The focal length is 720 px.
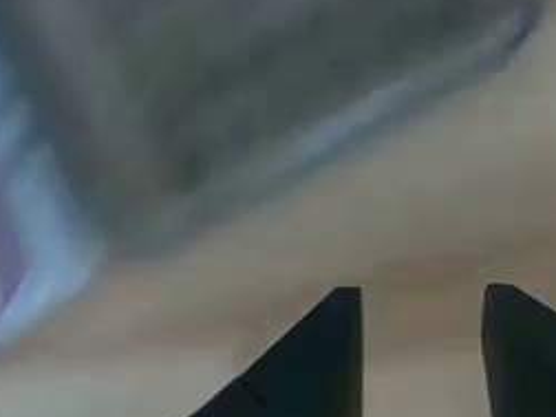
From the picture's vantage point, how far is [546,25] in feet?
0.607

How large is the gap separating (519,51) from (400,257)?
65 millimetres

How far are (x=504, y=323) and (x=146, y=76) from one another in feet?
0.501

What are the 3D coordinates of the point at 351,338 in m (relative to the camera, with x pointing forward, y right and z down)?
(0.085, 0.009, 0.015)

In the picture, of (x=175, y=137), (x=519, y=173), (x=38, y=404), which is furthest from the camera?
(x=38, y=404)

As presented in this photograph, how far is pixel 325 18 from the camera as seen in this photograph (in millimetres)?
199

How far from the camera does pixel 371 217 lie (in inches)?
7.99

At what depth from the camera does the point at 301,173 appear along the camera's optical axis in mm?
210

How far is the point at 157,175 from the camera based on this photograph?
218 millimetres

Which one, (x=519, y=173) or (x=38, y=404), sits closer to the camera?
(x=519, y=173)

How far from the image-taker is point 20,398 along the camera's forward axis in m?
0.245

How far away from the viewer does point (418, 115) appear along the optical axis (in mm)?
198

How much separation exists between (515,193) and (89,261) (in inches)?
4.62

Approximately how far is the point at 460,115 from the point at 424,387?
0.251ft

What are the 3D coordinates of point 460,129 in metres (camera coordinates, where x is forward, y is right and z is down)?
(0.194, 0.050, -0.022)

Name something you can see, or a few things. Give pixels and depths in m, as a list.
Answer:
- lid [217, 7]: 0.210 m

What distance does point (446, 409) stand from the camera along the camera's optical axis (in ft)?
0.647

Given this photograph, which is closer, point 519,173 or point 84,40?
point 519,173
